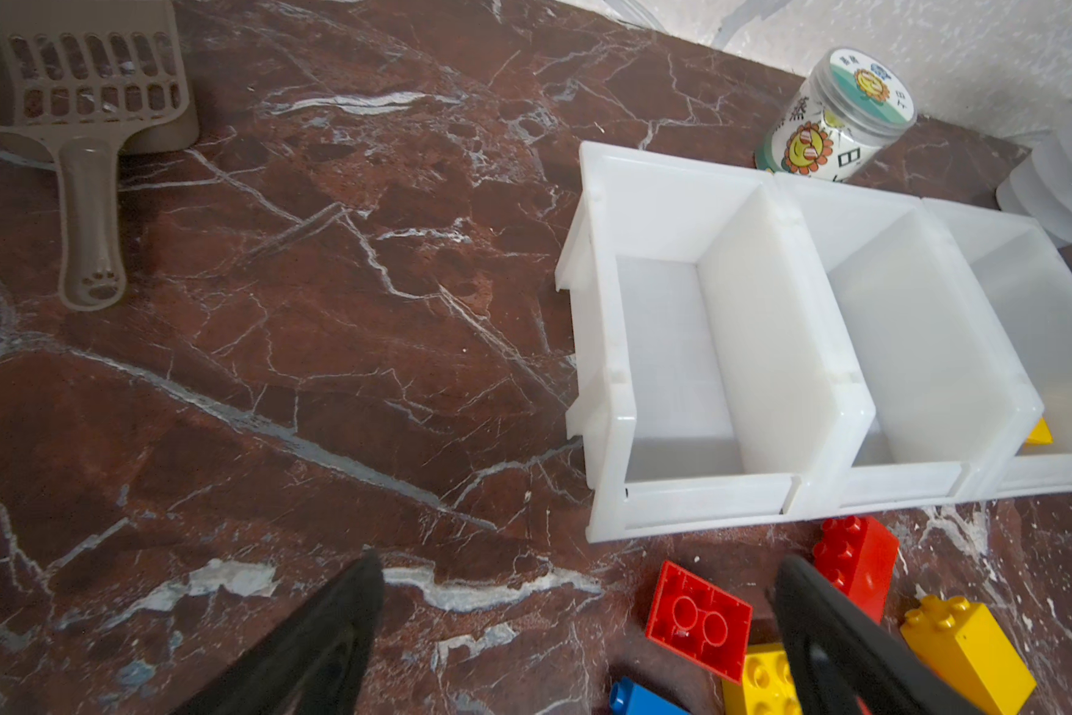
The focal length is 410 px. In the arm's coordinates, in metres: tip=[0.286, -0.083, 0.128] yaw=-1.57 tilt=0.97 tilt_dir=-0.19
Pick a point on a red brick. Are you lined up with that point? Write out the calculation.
Red brick: at (698, 613)
Going straight down, the gripper lands at: (506, 580)
Offset right in the image: about 0.091 m
Offset up in the image: about -0.014 m
Image right, in the arm's axes = (cos(yaw), sin(yaw)) = (cos(-1.57), sin(-1.57)) = (0.001, -1.000)
Image up, in the arm's axes = (-sin(yaw), cos(yaw)) = (1.000, 0.001)
Move = offset right * image right + offset up * image up = 0.091 * (0.001, -1.000) + (-0.014) * (1.000, 0.001) = (-0.014, -0.091) m
New position = tip + move = (0.286, -0.083) + (-0.014, -0.091) = (0.272, -0.174) m
Length of the move = sqrt((-0.014)^2 + (-0.091)^2) = 0.092 m
Lined up (within 0.02 m)? 0.092 >= 0.02, so no
